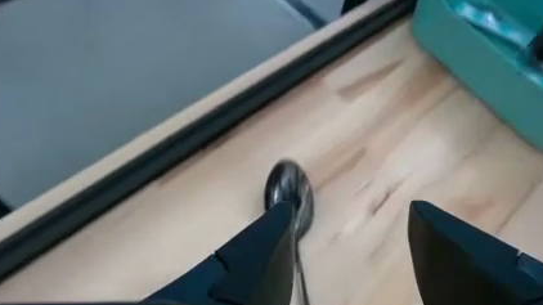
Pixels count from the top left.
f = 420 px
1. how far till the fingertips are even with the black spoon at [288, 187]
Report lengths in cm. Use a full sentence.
The approach depth from the fingertips to the black spoon at [288, 187] is about 22.3 cm.
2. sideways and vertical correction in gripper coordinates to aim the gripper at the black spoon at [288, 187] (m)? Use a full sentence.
The in-plane displacement from the gripper axis to the black spoon at [288, 187] amounts to 0.032 m to the left and 0.095 m down.
